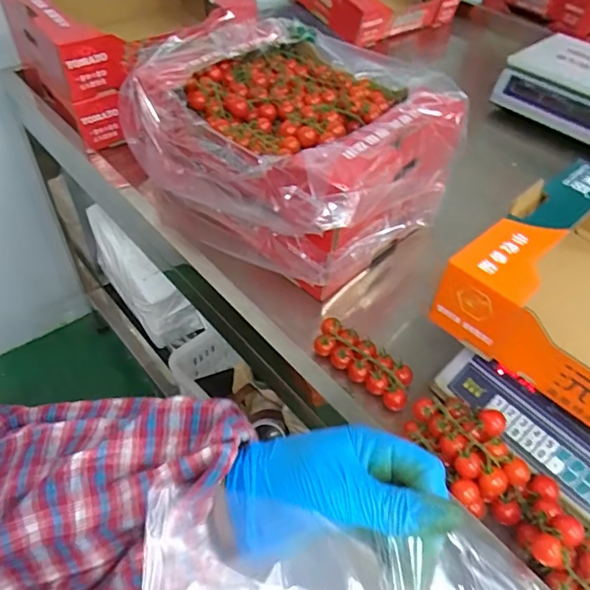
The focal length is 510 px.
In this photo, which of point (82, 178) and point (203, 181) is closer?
point (203, 181)

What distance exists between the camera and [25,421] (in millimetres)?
286

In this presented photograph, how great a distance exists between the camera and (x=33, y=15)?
85.4cm

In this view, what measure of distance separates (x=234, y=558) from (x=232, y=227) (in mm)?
554

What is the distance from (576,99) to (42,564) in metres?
1.159

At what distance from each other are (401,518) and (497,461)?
323 mm

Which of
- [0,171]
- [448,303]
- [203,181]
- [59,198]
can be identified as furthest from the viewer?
[59,198]

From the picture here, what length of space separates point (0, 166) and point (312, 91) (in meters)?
0.820

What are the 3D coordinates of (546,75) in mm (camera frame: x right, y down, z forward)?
(516, -450, 1039)

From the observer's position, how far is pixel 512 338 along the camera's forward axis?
0.488 m

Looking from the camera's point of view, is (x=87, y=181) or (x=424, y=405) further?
(x=87, y=181)

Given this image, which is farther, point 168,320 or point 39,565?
point 168,320

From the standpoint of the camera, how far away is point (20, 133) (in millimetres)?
1090

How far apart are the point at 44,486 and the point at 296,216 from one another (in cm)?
45.5

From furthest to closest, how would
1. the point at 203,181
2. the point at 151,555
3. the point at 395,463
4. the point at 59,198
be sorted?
the point at 59,198 > the point at 203,181 > the point at 395,463 > the point at 151,555

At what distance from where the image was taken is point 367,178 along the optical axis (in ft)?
1.925

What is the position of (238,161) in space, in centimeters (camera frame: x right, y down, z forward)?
(-7.7, -18.4, 69.7)

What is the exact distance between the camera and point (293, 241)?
679 mm

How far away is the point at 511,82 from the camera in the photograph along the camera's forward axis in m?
1.056

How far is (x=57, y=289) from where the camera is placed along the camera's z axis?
4.837 feet

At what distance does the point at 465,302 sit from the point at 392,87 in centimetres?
42.8

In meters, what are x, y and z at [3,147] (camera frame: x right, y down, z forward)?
(-0.655, -0.332, 1.136)

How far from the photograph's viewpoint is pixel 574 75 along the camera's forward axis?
1025mm
